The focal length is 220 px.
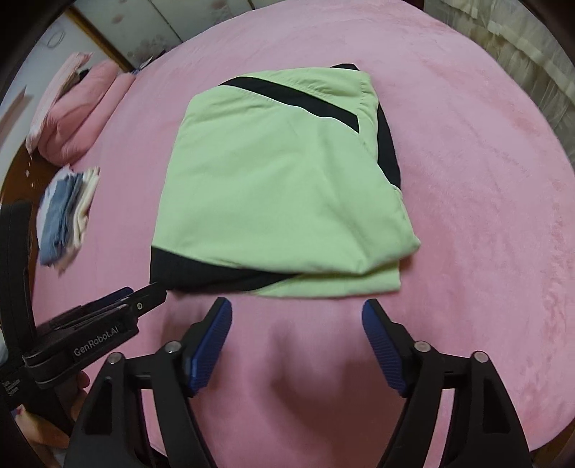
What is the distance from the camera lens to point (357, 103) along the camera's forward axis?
19.0cm
